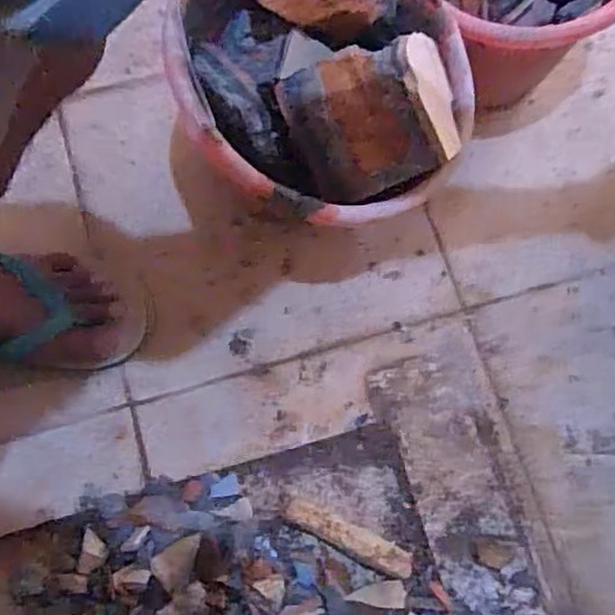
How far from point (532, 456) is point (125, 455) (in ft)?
1.227

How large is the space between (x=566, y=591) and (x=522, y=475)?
0.103 m

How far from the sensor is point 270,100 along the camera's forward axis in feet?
1.688

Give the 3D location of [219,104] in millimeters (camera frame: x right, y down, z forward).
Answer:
(-70, -161, 521)

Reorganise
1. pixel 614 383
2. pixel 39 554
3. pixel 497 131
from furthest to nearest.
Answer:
1. pixel 497 131
2. pixel 614 383
3. pixel 39 554

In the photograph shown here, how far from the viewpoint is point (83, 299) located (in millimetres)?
590

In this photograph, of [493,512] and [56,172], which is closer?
[493,512]

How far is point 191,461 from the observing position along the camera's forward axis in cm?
58.7

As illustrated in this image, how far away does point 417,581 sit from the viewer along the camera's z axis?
566 mm

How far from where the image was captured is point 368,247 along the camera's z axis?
2.128 feet

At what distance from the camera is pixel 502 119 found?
2.305 feet

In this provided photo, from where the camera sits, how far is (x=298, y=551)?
0.569 m

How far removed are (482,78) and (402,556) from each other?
471 mm

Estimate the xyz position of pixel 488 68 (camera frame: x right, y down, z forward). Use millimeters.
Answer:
(179, -237, 663)

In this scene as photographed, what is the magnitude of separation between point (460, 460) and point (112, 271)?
37.1cm

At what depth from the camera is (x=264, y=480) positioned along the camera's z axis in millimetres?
590

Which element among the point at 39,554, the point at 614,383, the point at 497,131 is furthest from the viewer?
the point at 497,131

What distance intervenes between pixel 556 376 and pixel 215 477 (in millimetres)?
335

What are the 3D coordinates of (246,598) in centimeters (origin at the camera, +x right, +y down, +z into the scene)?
(-5.1, 24.6, 54.0)

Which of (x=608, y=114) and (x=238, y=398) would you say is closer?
(x=238, y=398)

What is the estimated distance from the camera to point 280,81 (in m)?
0.508

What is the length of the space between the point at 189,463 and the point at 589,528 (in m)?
0.365

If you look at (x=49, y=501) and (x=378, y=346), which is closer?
(x=49, y=501)
